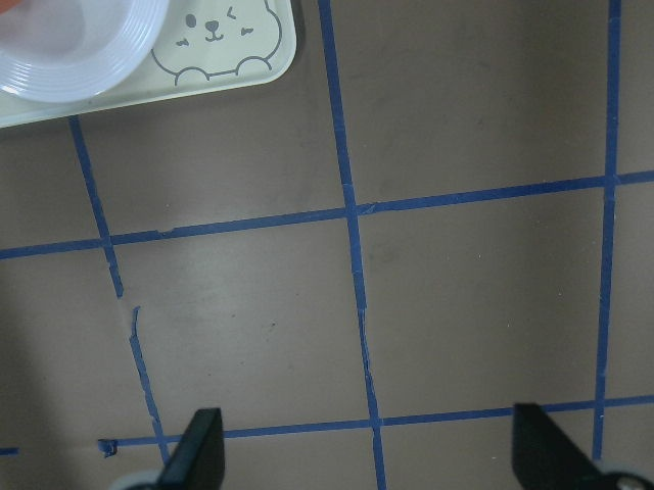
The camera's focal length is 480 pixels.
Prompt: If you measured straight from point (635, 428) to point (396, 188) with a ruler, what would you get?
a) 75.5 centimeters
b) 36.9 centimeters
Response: b

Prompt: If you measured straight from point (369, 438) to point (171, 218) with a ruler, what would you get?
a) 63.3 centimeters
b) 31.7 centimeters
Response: b

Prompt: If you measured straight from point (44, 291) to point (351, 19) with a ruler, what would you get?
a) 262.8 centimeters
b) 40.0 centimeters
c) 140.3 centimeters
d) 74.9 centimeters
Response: b

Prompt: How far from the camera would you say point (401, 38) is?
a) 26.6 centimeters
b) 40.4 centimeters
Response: b

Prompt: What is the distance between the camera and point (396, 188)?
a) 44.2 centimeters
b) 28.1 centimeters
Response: a

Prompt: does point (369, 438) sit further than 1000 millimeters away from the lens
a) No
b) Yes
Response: a

